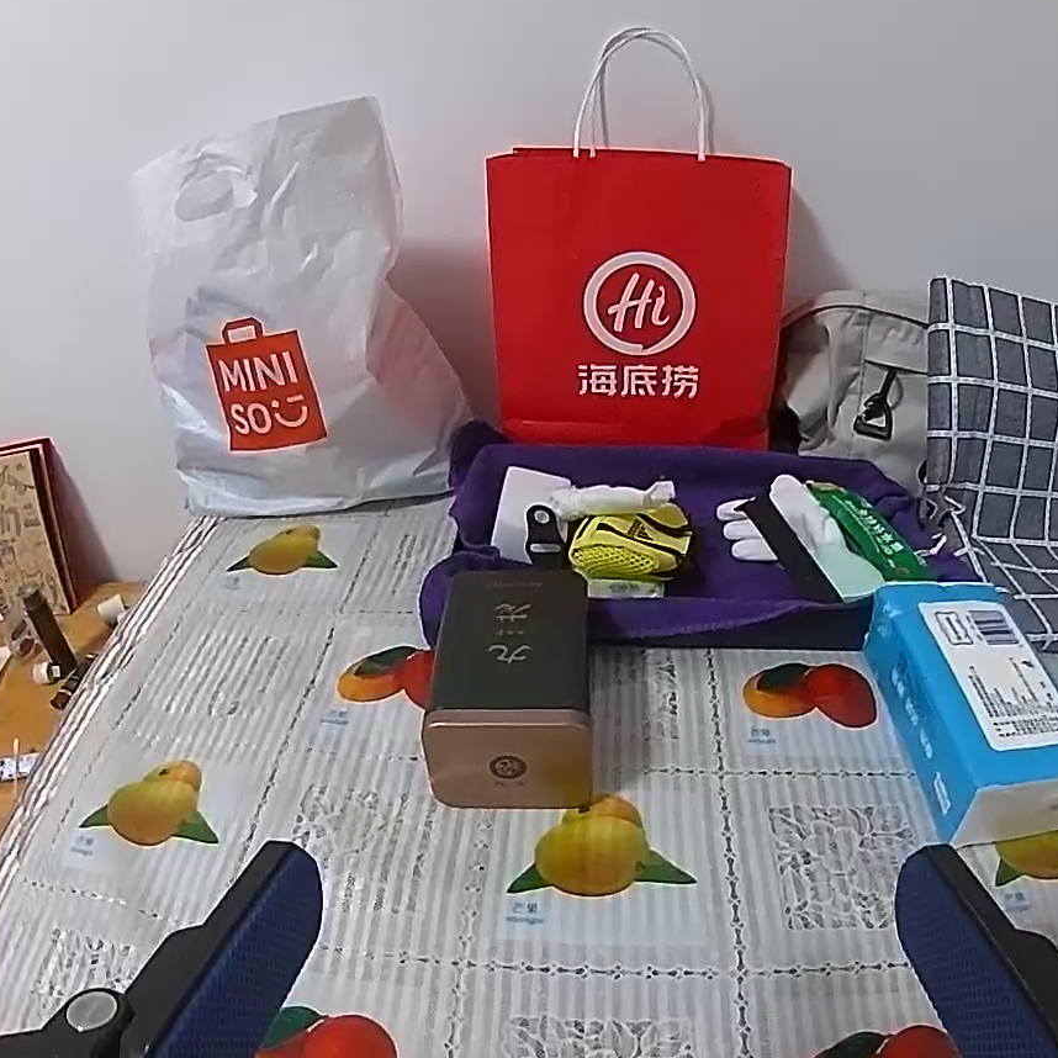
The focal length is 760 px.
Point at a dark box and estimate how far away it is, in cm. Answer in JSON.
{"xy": [512, 699], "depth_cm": 35.6}
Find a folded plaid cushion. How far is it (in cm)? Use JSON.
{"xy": [1042, 403], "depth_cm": 53.8}
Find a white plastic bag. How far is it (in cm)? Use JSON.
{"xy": [278, 329], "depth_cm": 45.8}
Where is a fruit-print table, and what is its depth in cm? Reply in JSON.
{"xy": [623, 1032], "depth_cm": 29.3}
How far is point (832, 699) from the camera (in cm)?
45.1
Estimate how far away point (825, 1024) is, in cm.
29.5
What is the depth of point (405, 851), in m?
0.360
